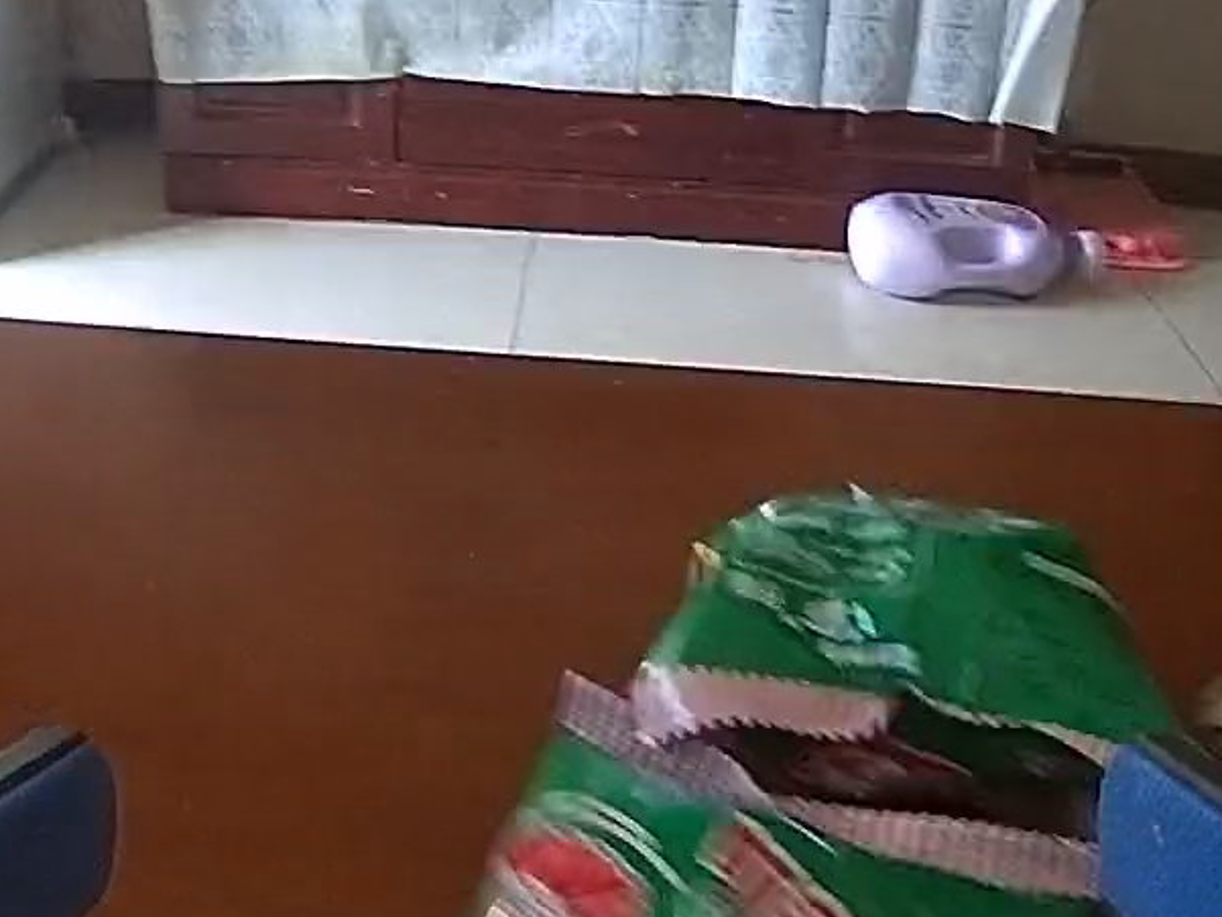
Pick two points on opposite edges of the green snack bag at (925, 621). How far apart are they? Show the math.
Physical size ≈ 9.5 cm
Endpoints: (679, 609), (1126, 631)
Apparent size = √((1126 − 679)² + (631 − 609)²) = 448 px
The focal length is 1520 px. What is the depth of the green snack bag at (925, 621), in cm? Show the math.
Depth = focal length × physical size / apparent size = 1520 × 9.5 / 448 = 32.2 cm
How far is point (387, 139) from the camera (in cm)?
197.5
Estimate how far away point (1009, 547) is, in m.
0.32
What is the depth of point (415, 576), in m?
0.42
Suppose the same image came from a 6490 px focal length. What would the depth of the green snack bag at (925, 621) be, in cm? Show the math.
Depth = focal length × physical size / apparent size = 6490 × 9.5 / 448 = 137.6 cm
